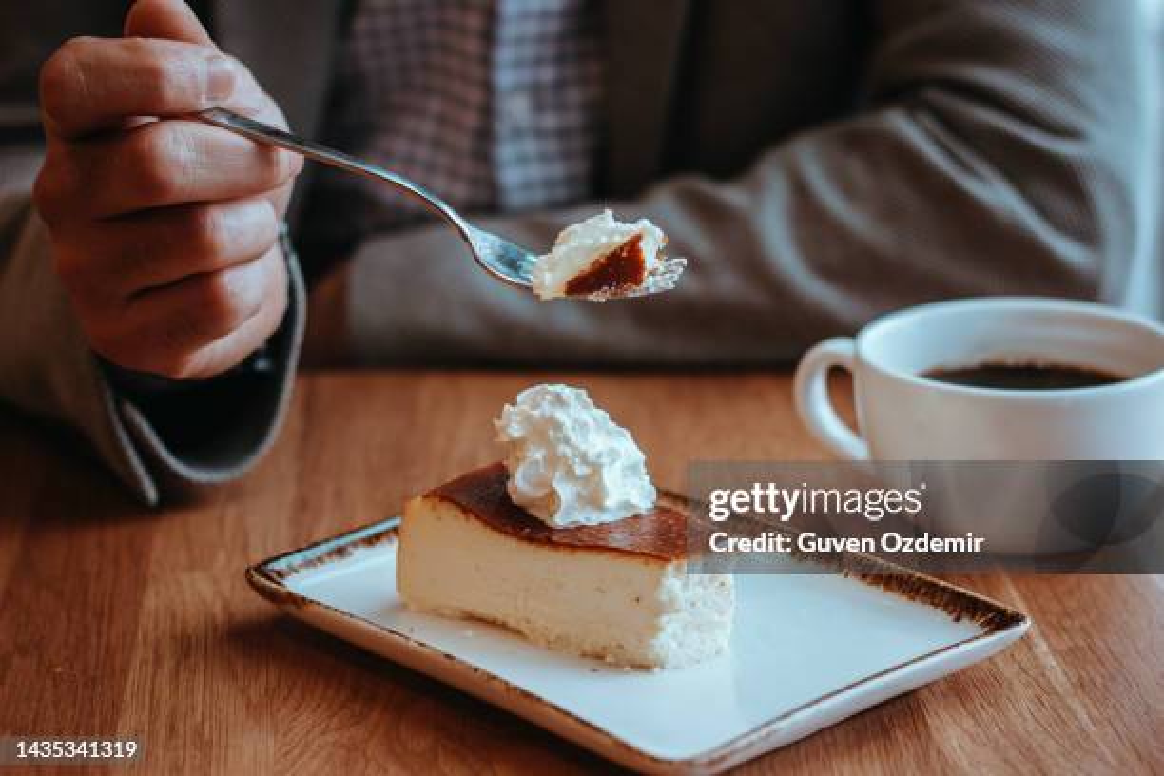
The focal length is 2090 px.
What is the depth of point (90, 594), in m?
0.583
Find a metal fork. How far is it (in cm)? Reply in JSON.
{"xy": [474, 238], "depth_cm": 58.0}
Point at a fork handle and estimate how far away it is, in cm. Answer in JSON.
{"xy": [328, 158], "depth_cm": 54.5}
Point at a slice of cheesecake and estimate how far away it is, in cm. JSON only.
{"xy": [563, 575], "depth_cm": 52.7}
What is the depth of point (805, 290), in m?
0.779
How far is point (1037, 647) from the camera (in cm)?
53.4
